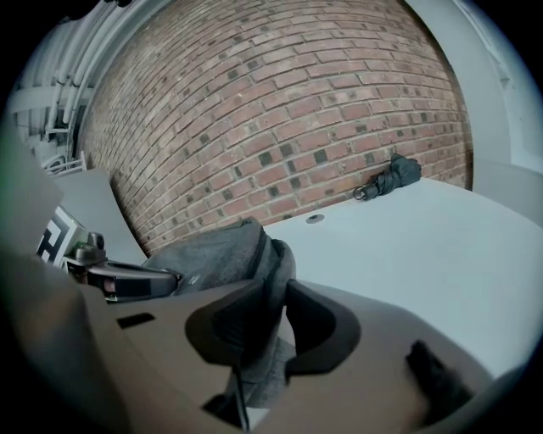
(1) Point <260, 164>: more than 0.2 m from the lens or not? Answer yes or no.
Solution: Yes
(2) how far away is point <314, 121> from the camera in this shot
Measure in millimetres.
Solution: 352 mm
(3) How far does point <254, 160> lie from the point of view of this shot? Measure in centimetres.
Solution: 42.5 cm
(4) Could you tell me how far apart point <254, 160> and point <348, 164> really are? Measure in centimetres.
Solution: 33.1 cm
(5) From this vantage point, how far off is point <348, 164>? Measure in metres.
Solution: 0.390 m
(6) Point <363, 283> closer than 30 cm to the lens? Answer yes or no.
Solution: Yes
